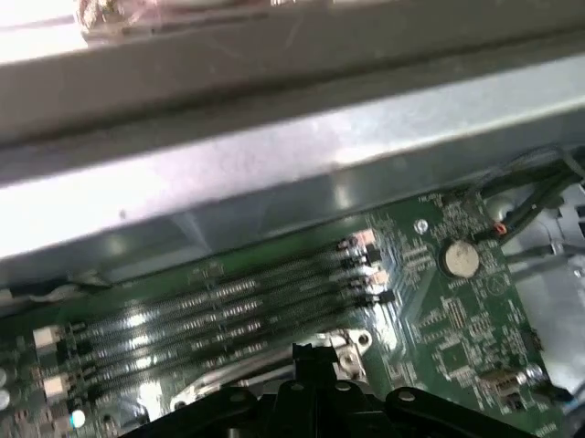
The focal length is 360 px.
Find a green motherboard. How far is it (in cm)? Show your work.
Location: (453, 338)
Opposite edges: (15, 316), (524, 315)
Span in pixels = √((524 − 15)² + (316 − 315)²) = 509 px
Actual span ≈ 26.5 cm
Depth = focal length × actual span ÷ span in pixels = 360 × 26.5 ÷ 509 = 18.7 cm
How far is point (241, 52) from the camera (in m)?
0.04
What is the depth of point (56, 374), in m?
0.15
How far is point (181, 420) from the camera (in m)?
0.09
